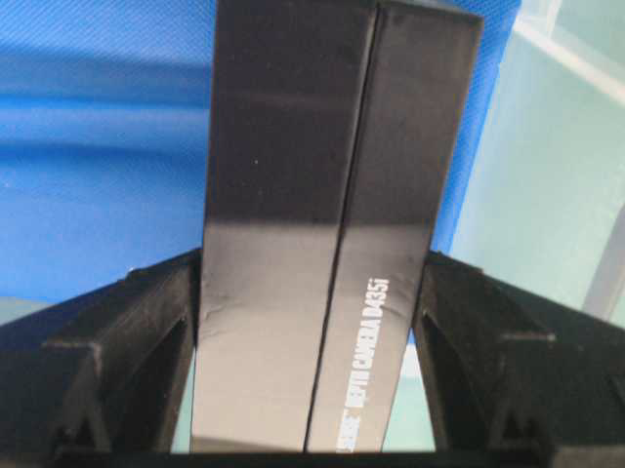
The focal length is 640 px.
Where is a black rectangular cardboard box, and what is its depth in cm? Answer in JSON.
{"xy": [426, 43], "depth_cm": 12.4}
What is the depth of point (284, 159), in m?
0.134
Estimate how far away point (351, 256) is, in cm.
14.4
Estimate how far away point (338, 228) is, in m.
0.141
